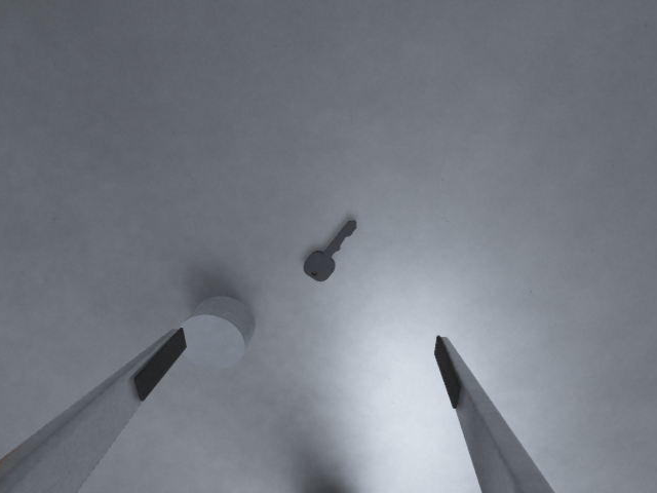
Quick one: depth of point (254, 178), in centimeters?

20.1cm

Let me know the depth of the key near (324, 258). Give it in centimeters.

21.3cm

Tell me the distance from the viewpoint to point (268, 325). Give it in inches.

9.5in

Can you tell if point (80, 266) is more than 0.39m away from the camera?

no

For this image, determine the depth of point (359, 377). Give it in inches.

10.0in

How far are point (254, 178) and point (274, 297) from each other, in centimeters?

8.9cm

